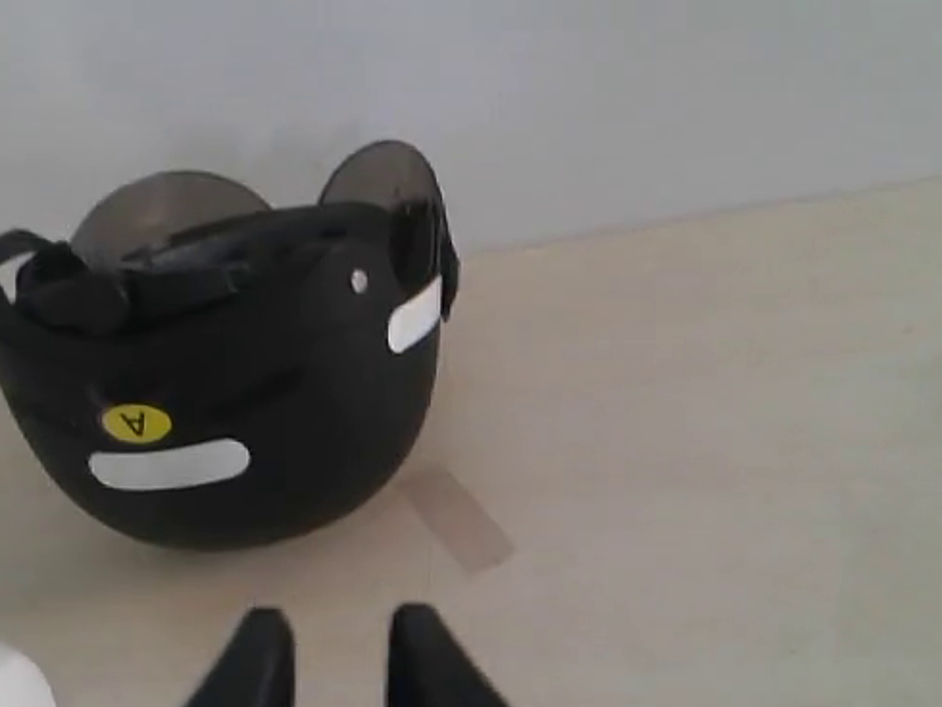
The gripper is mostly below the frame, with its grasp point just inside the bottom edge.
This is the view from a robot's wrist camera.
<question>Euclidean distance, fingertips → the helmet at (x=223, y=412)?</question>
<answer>24.8 centimetres.</answer>
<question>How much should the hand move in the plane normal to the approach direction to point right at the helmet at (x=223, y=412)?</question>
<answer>4.3 centimetres left and 5.1 centimetres down.</answer>
